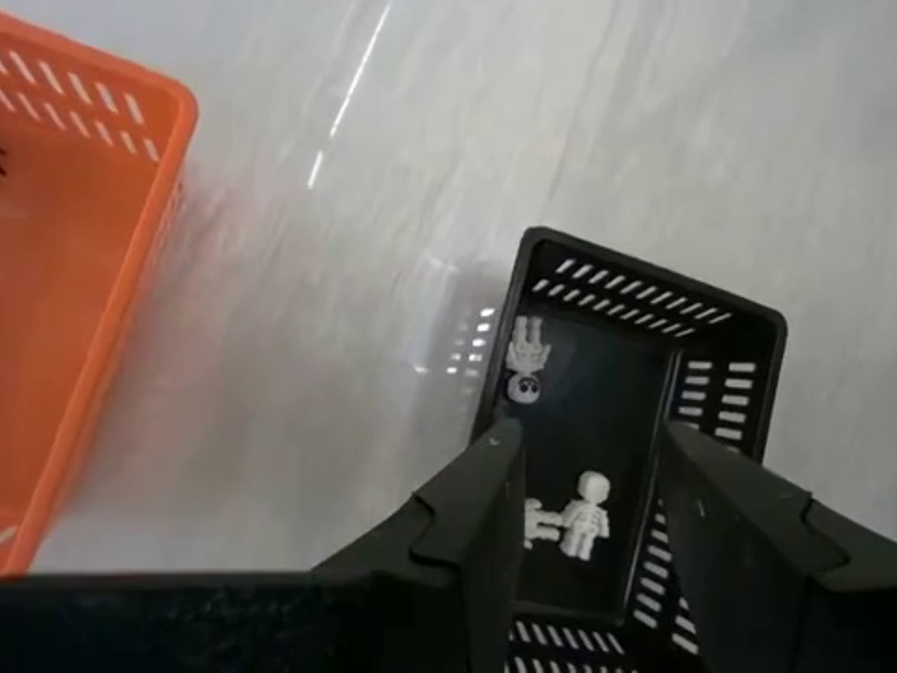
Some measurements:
- Would the orange tray seen at column 49, row 281 be cut away before the middle if you cropped the photo bit by bit from its right side?
- No
- To push the orange tray seen at column 49, row 281 off the farther of the photo's left and right edges, which side of it do I poke, left or right?
- Left
